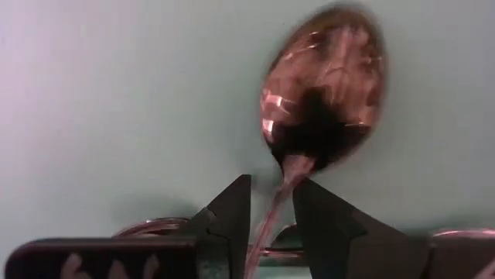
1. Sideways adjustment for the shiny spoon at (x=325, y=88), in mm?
Right by 16 millimeters
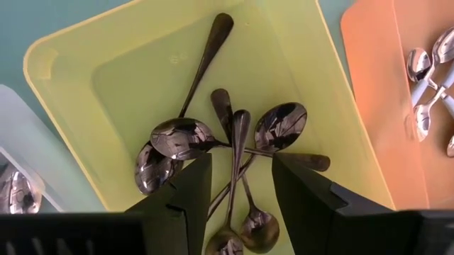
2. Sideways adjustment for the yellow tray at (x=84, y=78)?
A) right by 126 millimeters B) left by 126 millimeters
B
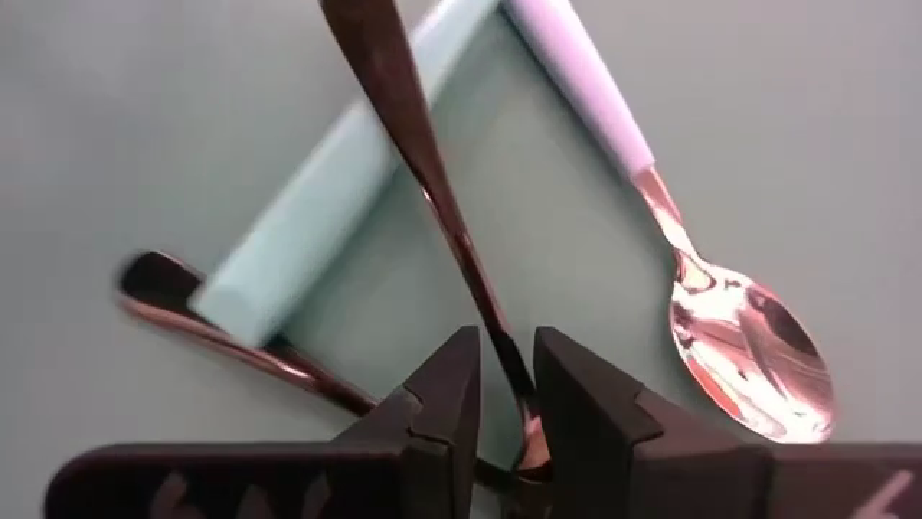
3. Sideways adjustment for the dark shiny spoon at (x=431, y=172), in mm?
Left by 18 millimeters
